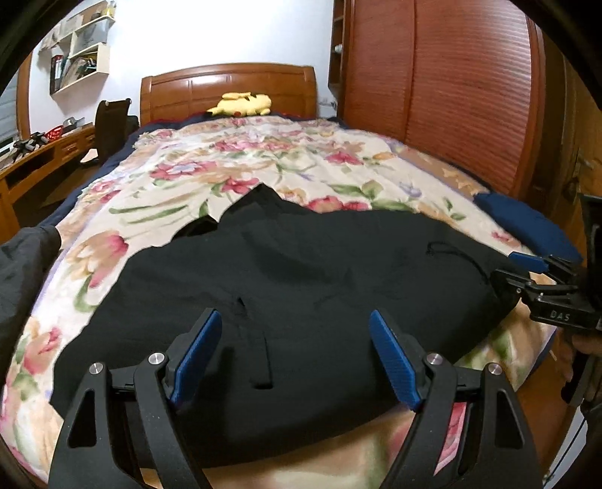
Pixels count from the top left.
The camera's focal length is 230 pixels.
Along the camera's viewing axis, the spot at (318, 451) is five inches out.
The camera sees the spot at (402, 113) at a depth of forty inches.
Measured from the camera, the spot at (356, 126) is fifty-six inches away.
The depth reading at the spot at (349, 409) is four inches.
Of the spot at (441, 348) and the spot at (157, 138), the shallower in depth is the spot at (441, 348).
